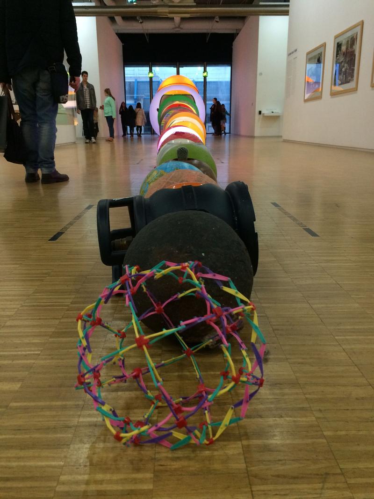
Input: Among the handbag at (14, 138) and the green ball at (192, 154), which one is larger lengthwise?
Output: Comparing the handbag at (14, 138) with the green ball at (192, 154) by longest dimension, the larger is the handbag.
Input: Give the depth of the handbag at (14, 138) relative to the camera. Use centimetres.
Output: Along the camera's viewing axis, the handbag at (14, 138) is 453 centimetres out.
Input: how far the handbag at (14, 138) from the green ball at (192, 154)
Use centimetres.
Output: Straight-line distance, the handbag at (14, 138) to the green ball at (192, 154): 143 centimetres.
